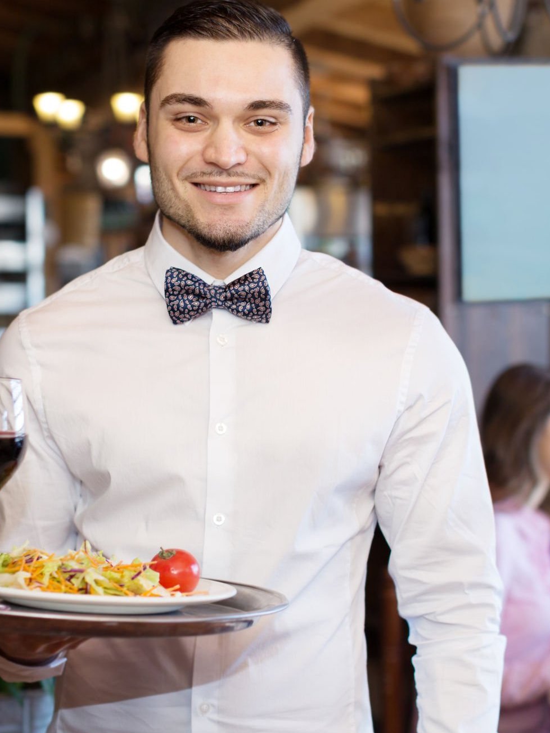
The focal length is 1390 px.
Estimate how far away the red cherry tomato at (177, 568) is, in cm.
138.8
